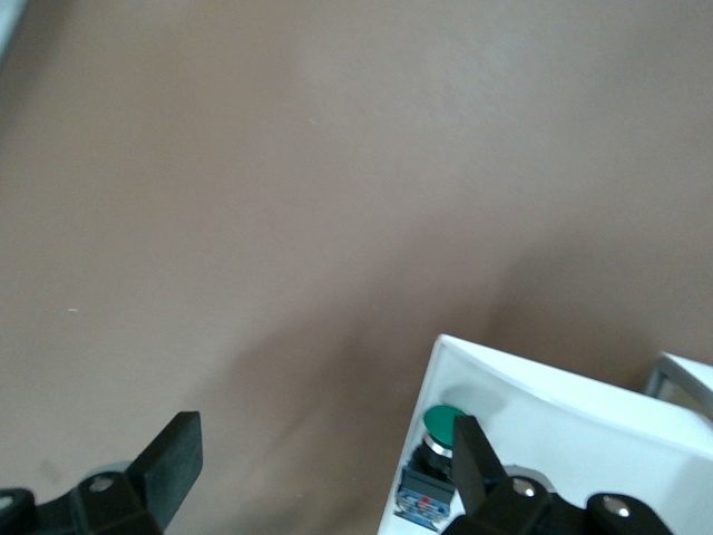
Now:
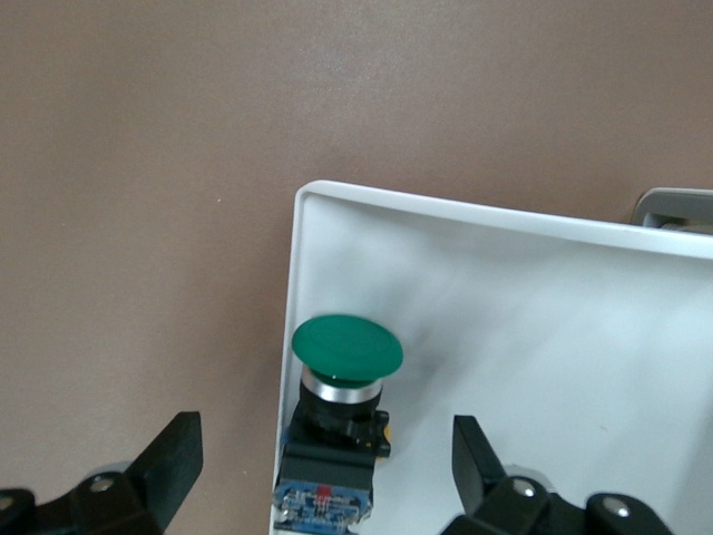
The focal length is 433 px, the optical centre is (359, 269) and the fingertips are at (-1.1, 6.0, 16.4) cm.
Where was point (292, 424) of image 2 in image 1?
[412, 460]
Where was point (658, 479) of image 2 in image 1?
out of view
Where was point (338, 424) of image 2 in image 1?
[440, 466]
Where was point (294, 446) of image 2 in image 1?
[413, 472]
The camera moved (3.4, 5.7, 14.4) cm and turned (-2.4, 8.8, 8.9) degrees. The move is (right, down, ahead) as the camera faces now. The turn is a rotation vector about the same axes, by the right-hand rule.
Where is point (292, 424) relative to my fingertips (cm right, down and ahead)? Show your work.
Match in image 1: (412, 460)
Lens distortion: small
Corrected for the turn = (412, 460) rotated by (2.4, -8.8, -8.9) degrees = (372, 432)
Disparity in x = 372 - 292 = 80 px
Pixels from centre = 372 - 359 = 13 px
Depth = (focal length * move right - pixels from centre * move ahead) / disparity = (433 * 3.4 - 13 * 14.4) / 80 = (1472.2 - 187.2) / 80 = 1285 / 80 = 16.1 cm
Right of the camera = (x - centre x) * depth / focal length = (292 - 359) * 16.1 / 433 = -2.5 cm
Down from the camera = (y - centre y) * depth / focal length = (424 - 269) * 16.1 / 433 = 5.8 cm
From the fingertips = (right, down, depth) - fingertips = (-2.5, 5.8, 16.1) - (-1.1, 6.0, 16.4) = (-1.4, -0.2, -0.3) cm
Would closing now pinch that exact spot? yes
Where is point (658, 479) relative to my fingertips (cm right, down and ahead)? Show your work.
Match in image 1: out of view, so can't triangulate
Depth ≈ 17.0 cm
Right of the camera ≈ 11.9 cm
Down from the camera ≈ 8.4 cm
From the fingertips = (right, down, depth) - fingertips = (11.9, 8.4, 17.0) - (-1.1, 6.0, 16.4) = (13.0, 2.4, 0.6) cm
Would closing now pinch that exact spot? no
